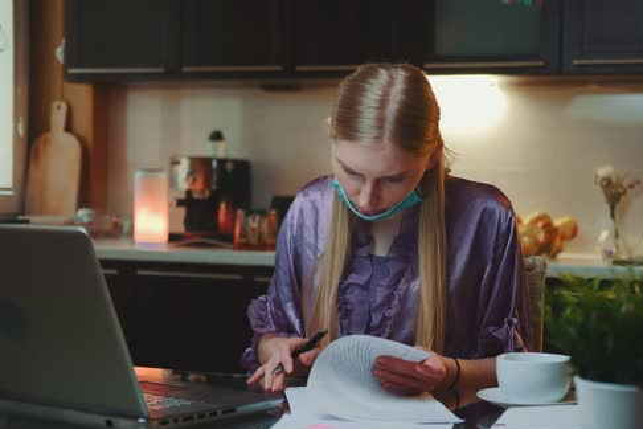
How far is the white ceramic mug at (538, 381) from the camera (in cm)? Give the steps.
Edge pixels: (497, 377), (571, 377)
Real size: about 9.9 cm
Size in the image = 571 - 497 = 74 px
Focal length: about 1030 px
Distance from the camera = focal length * real size / size in the image = 1030 * 9.9 / 74 = 137.8 cm
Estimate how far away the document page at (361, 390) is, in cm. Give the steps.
Edge pixels: (311, 410), (459, 419)
Real size: about 20.0 cm
Size in the image = sqrt((459 - 311)^2 + (419 - 410)^2) = 148 px
Distance from the camera = focal length * real size / size in the image = 1030 * 20.0 / 148 = 139.2 cm
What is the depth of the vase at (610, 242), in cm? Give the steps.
Edge pixels: (605, 223), (615, 260)
Real size: about 13.0 cm
Size in the image = sqrt((615 - 605)^2 + (260 - 223)^2) = 38 px
Distance from the camera = focal length * real size / size in the image = 1030 * 13.0 / 38 = 352.4 cm
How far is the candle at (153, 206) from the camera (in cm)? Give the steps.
Edge pixels: (150, 169), (150, 243)
Real size: about 27.1 cm
Size in the image = 243 - 169 = 74 px
Distance from the camera = focal length * real size / size in the image = 1030 * 27.1 / 74 = 377.2 cm
